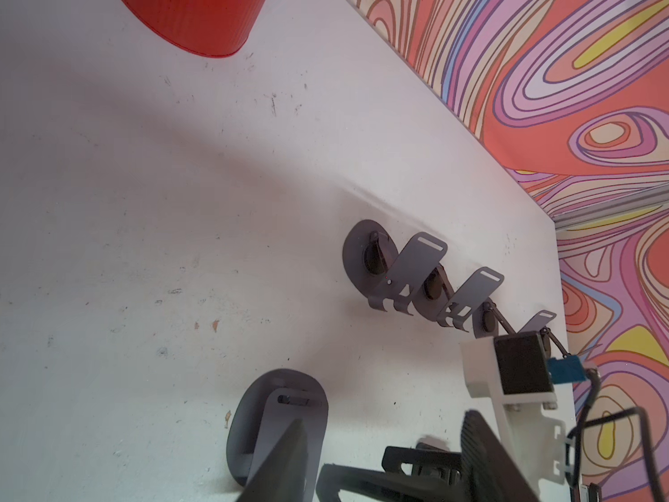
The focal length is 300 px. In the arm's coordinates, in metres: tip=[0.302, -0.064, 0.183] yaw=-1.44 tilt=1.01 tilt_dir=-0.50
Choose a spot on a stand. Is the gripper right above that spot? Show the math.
Stand: at (277, 420)
Spot straight below the gripper: (210, 394)
Offset right in the picture ≈ 0.044 m
Offset up in the picture ≈ -0.019 m
Picture right, in the arm's axes = (cos(yaw), sin(yaw)) = (cos(-1.44), sin(-1.44)) = (0.130, -0.991)
Picture up, in the arm's axes = (-sin(yaw), cos(yaw)) = (0.991, 0.130)
Move = offset right · picture right + offset up · picture up = 0.044 · (0.130, -0.991) + (-0.019) · (0.991, 0.130) = (-0.013, -0.046) m
New position = tip + move = (0.302, -0.064) + (-0.013, -0.046) = (0.289, -0.110) m
Distance to move = √((-0.013)² + (-0.046)²) = 0.048 m
Lined up (within 0.02 m)? 0.048 ≥ 0.02, so no
